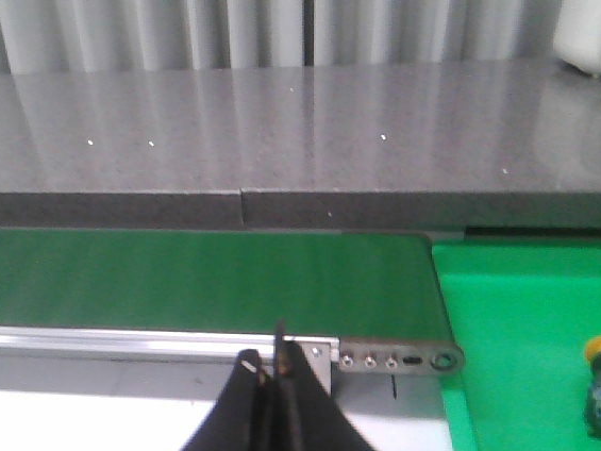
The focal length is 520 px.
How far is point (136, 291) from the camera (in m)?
0.424
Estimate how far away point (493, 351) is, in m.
0.440
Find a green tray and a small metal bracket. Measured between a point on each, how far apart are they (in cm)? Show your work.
Green tray: pixel (526, 302), depth ≈ 49.3 cm
Small metal bracket: pixel (396, 356), depth ≈ 35.5 cm
Difference in the image plane ≈ 15.7 cm
Depth difference = 49.3 − 35.5 = 13.8 cm
Distance = √(difference in the image plane² + depth difference²) = √(15.7² + 13.8²) = 20.9 cm
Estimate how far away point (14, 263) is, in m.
0.475
